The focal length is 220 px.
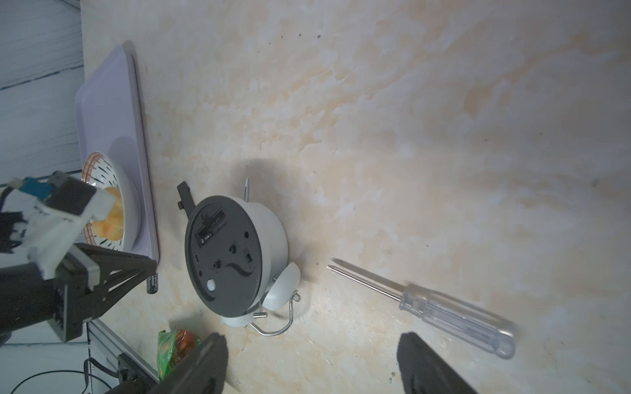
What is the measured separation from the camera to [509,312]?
0.154m

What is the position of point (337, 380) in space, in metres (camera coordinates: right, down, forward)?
(0.025, 0.167, 0.228)

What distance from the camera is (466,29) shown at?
15.6 centimetres

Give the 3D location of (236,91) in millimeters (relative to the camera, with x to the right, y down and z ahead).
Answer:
(-94, -133, 273)

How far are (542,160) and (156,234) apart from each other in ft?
1.623

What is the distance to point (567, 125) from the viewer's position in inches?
5.30

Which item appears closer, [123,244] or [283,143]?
[283,143]

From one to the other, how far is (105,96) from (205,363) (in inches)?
23.00

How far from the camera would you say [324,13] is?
20.8cm

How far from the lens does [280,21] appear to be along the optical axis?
0.766 ft

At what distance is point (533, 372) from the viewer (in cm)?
15.0

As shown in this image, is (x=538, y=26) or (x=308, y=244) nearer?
(x=538, y=26)

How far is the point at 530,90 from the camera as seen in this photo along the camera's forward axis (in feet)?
0.464

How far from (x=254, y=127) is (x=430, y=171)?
19.4 centimetres

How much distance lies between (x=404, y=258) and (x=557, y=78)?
0.145 m

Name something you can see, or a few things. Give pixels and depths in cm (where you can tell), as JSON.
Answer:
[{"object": "alarm", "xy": [236, 255], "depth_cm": 21.8}, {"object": "clear-handled screwdriver", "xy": [427, 303]}, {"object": "battery", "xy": [152, 283]}, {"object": "loose black cover", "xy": [184, 196], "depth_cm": 33.8}]

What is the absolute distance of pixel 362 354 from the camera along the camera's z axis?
212mm
